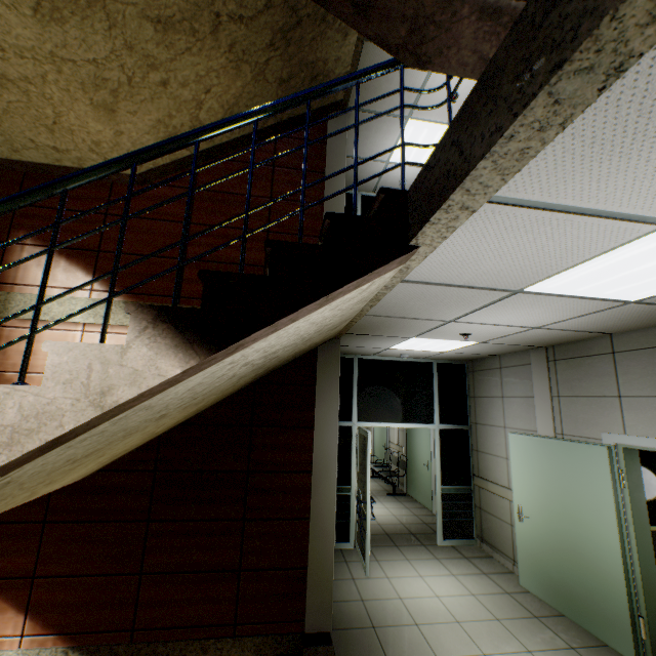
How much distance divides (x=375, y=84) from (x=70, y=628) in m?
7.29

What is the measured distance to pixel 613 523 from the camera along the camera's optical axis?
3502mm

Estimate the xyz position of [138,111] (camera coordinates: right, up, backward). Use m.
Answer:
(-1.94, 2.23, -3.37)

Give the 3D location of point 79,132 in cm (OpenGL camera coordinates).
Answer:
(-259, 203, -342)

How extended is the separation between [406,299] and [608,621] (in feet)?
13.5

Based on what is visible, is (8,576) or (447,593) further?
(447,593)

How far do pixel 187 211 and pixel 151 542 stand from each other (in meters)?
3.63

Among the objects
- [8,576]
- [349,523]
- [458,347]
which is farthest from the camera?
[349,523]

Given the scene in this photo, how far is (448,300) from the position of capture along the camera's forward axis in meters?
2.75

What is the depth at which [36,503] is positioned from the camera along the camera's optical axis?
340 centimetres

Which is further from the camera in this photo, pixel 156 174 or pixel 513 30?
pixel 156 174

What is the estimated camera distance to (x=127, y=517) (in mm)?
3498

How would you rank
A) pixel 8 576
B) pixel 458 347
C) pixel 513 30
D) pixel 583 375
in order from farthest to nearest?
1. pixel 458 347
2. pixel 583 375
3. pixel 8 576
4. pixel 513 30

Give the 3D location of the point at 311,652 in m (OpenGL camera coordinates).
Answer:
(-0.17, -3.20, -3.23)

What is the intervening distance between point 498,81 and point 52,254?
1.83 m

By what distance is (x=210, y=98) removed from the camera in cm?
367

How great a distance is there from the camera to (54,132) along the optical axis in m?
3.43

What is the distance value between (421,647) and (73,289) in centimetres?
446

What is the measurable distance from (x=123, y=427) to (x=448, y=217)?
2.00 meters

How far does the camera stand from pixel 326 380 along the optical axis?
4.08 m

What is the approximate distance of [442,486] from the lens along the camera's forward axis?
6.01m

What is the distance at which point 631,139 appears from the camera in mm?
1045

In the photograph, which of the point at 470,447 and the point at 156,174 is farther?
the point at 470,447
